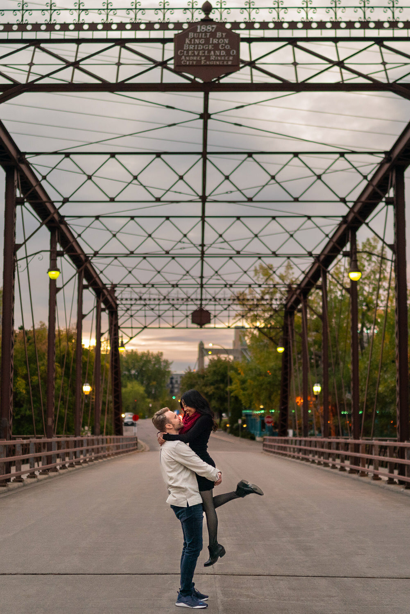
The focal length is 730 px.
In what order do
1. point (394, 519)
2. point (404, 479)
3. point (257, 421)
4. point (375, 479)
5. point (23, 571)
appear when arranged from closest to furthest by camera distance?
point (23, 571) < point (394, 519) < point (404, 479) < point (375, 479) < point (257, 421)

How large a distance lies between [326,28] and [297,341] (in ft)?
127

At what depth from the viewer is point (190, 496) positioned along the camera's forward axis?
218 inches

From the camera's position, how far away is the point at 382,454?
26688mm

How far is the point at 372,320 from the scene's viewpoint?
171ft

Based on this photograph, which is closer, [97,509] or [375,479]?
[97,509]

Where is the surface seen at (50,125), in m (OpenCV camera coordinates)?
(-4.24, -4.99, 19.92)

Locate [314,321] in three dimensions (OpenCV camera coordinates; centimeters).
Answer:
(844, 115, 5578)

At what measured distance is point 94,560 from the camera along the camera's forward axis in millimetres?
7133

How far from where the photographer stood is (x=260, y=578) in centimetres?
640

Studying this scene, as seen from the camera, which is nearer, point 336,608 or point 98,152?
point 336,608

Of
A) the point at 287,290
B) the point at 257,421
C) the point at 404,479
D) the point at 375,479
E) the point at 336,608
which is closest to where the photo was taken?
the point at 336,608

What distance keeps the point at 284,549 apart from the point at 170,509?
3.51 metres

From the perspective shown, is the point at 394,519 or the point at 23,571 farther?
the point at 394,519

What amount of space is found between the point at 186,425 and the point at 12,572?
226 cm

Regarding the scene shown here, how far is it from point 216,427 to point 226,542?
265 cm

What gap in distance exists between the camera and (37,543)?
8008 mm

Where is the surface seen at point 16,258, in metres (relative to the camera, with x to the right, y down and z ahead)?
(-4.35, -1.12, 16.73)

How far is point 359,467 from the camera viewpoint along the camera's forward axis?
17.9 meters

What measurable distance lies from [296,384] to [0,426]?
4670 centimetres

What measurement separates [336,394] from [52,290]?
9597 mm

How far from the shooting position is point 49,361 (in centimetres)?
2147

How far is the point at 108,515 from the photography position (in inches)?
403
